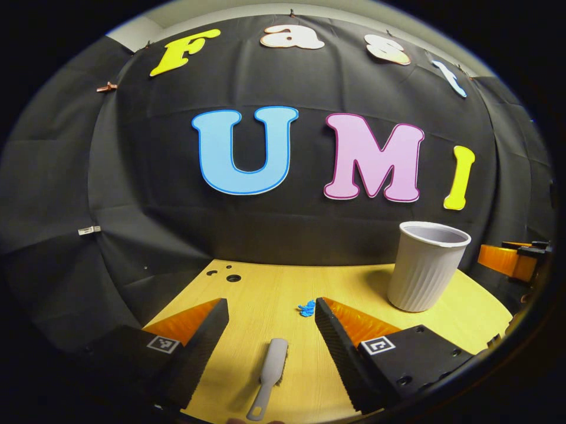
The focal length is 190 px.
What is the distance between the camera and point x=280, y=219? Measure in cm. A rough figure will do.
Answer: 63 centimeters
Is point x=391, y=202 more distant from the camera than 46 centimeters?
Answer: Yep
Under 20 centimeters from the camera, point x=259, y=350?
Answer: Nope
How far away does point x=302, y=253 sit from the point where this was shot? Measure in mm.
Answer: 673 millimeters
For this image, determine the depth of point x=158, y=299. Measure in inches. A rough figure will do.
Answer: 22 inches
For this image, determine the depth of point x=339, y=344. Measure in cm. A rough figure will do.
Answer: 8 centimeters
